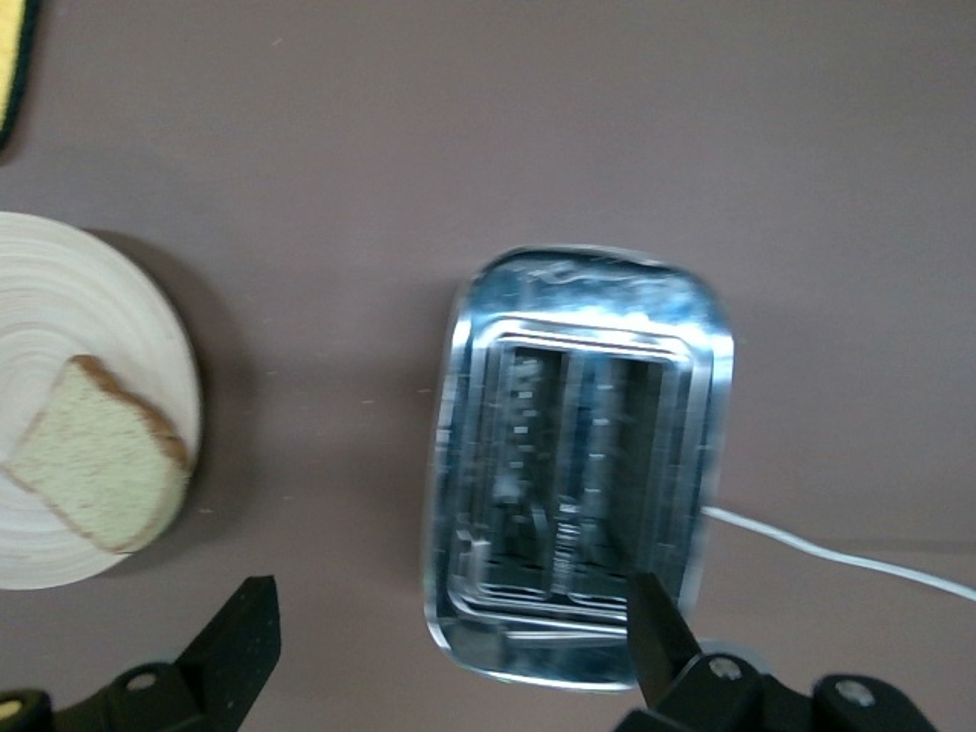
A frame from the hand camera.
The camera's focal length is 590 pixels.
lens-to-slice @ (107, 461) distance (centimetres)	46.8
the slice @ (107, 461) side relative to gripper (left/right)	left
